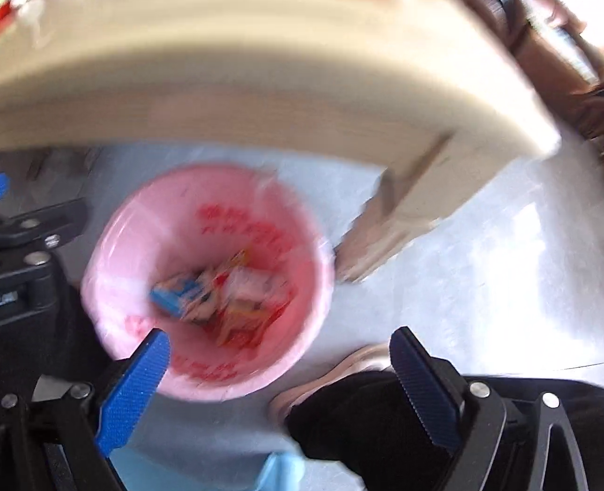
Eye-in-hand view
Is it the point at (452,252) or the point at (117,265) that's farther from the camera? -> The point at (452,252).
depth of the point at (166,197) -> 0.318 m.
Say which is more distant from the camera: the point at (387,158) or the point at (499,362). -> The point at (499,362).
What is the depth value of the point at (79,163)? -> 0.593 m.
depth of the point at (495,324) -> 0.580 m.
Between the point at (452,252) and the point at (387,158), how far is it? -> 0.506 m.
